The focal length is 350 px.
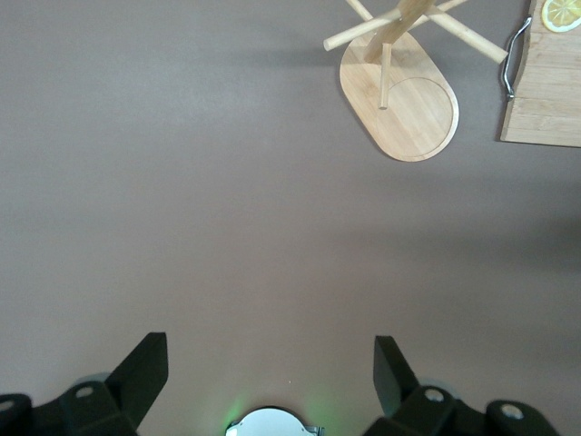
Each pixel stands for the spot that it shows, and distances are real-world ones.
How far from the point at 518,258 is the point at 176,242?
606 mm

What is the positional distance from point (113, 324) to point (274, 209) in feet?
1.31

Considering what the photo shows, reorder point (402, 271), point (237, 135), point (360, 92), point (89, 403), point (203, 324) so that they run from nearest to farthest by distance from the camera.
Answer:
point (89, 403)
point (360, 92)
point (237, 135)
point (402, 271)
point (203, 324)

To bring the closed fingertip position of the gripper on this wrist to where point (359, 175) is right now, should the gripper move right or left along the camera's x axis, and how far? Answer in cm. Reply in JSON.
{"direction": "right", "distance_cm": 12.0}

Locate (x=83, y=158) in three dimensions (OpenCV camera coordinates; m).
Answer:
(-0.360, -0.109, 0.600)

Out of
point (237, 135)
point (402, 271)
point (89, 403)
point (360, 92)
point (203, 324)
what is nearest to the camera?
point (89, 403)

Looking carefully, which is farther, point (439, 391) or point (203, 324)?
point (203, 324)

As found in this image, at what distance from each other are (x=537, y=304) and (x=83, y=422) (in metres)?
0.74

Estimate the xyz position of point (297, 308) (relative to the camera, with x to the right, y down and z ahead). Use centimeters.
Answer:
(0.7, 16.1, 65.5)

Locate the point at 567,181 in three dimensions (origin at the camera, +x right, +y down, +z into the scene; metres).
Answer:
(0.452, -0.067, 0.574)

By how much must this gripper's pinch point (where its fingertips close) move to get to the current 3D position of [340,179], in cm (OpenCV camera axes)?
(9.0, -13.3, 42.6)

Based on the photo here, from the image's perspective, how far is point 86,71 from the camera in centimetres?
56.4

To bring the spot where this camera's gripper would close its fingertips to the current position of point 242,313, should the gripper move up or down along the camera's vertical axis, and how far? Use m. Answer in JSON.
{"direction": "down", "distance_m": 0.111}

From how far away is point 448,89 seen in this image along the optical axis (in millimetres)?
536

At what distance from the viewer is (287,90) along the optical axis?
558 millimetres

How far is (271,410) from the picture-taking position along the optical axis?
2.326 feet

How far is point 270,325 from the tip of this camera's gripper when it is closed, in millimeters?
522

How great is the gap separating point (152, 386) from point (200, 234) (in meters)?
0.50

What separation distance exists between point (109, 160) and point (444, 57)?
56.9 cm

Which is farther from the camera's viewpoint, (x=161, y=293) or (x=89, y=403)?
(x=161, y=293)

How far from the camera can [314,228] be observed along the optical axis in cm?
61.4

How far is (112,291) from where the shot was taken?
665mm

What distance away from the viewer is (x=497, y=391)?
682mm

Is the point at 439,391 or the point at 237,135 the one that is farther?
the point at 237,135

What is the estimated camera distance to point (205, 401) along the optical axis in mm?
722

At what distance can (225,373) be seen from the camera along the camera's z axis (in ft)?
2.30

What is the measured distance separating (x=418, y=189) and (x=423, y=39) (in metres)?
0.23
